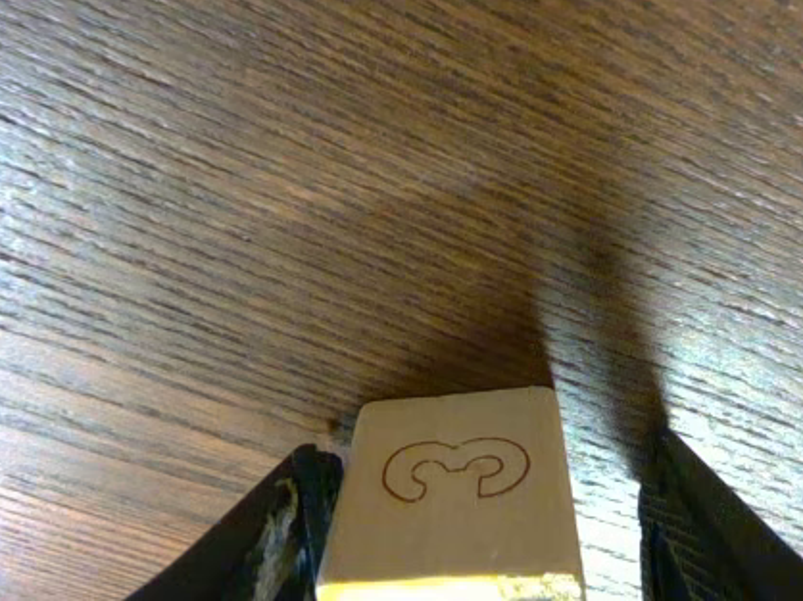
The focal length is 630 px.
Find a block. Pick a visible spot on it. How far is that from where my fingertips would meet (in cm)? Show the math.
Where the fingertips would meet: pixel (462, 478), depth ≈ 9.5 cm
Block: pixel (452, 527), depth ≈ 7.1 cm
Ahead = object depth - fingertip depth = 7.1 - 9.5 = -2.4 cm
Right of the fingertips ≈ -0.1 cm
Down from the fingertips ≈ -0.3 cm
Straight-line distance = sqrt(ahead^2 + right^2 + down^2) = sqrt((-2.4)^2 + (-0.1)^2 + (-0.3)^2) = 2.4 cm
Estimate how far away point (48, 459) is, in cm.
10.2
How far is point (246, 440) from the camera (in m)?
0.098
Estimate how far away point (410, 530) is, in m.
0.071
